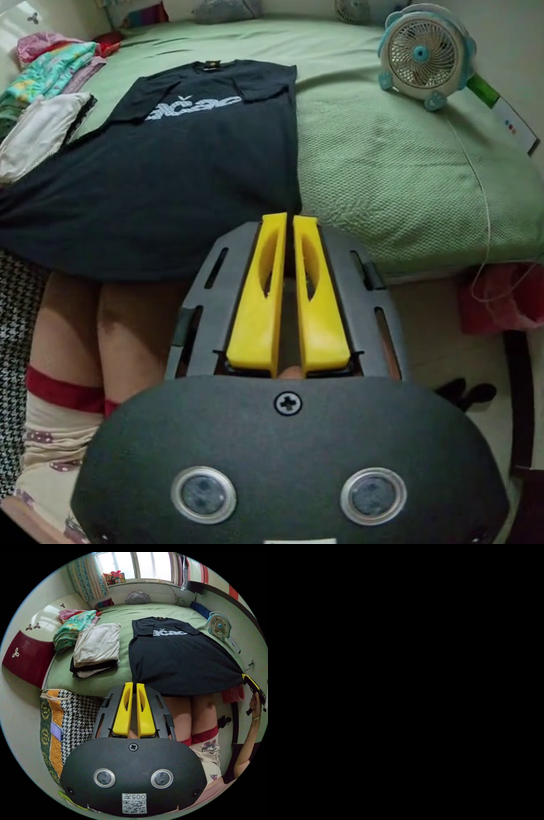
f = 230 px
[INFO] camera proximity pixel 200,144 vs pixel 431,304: pixel 200,144
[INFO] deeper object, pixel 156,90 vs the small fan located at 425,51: pixel 156,90
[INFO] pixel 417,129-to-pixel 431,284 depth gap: 358 mm
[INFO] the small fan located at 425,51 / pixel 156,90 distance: 767 mm
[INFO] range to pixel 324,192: 368 mm
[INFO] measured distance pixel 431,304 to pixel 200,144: 909 mm
